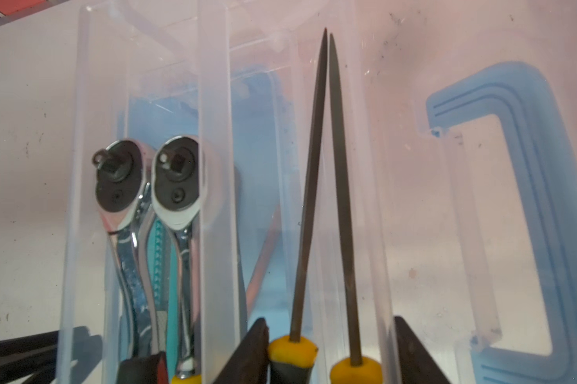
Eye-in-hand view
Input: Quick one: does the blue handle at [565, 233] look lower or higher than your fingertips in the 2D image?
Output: higher
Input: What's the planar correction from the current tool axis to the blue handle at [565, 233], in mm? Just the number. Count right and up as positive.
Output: +186, -34
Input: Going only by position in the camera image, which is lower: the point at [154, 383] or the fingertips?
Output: the point at [154, 383]
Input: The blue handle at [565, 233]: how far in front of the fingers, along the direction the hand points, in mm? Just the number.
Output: 98
